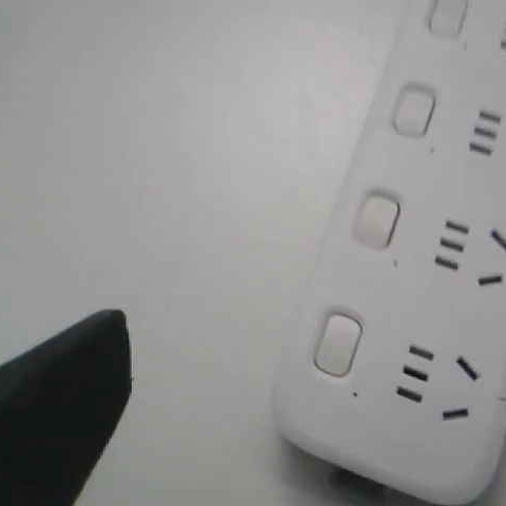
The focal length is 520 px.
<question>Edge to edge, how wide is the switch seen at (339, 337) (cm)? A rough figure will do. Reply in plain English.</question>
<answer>The switch seen at (339, 337) is approximately 1 centimetre in width.</answer>
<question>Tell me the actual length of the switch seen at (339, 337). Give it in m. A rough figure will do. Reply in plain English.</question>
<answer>The longest side of the switch seen at (339, 337) is approximately 0.02 metres.</answer>
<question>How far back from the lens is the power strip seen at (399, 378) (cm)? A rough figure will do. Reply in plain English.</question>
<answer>From the viewpoint of this photo, the power strip seen at (399, 378) is 16 centimetres away.</answer>
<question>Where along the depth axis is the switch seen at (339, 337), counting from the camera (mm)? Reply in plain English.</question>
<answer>The z-distance from the camera to the switch seen at (339, 337) is 169 millimetres.</answer>
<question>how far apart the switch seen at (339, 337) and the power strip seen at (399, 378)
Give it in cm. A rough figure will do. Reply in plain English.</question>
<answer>The Euclidean distance from the switch seen at (339, 337) to the power strip seen at (399, 378) measures 2 centimetres.</answer>
